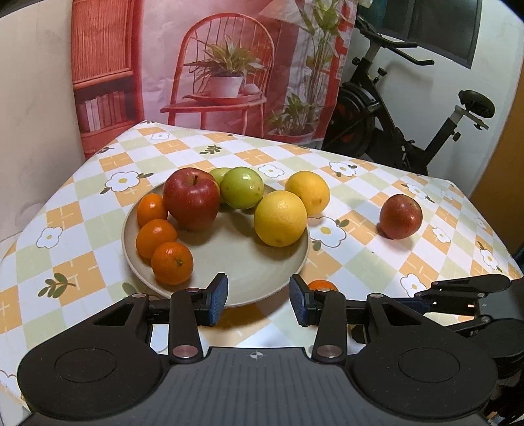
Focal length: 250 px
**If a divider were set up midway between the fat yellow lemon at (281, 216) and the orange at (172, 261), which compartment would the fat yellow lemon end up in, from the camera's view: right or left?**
right

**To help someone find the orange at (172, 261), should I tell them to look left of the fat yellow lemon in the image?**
yes

